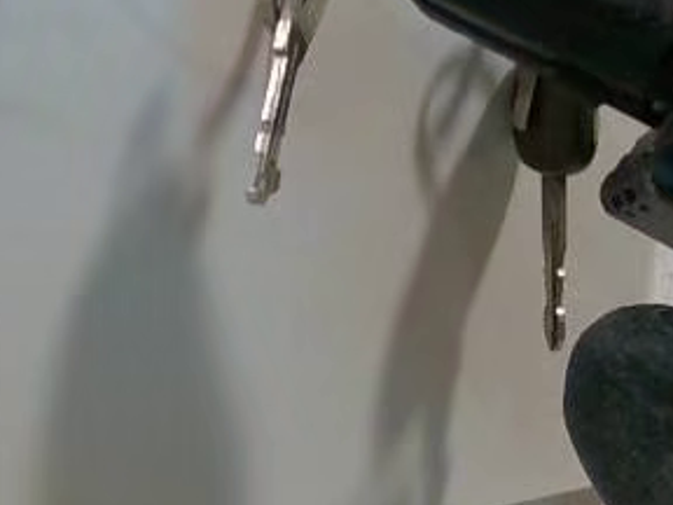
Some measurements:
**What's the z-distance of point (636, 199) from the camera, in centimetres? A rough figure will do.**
I'd estimate 16 centimetres.

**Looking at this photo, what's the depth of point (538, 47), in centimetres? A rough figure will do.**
Maybe 15 centimetres.

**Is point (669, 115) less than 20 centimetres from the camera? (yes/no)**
Yes.

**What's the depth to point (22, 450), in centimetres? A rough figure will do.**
Approximately 22 centimetres.

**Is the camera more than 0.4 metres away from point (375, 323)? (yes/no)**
No.

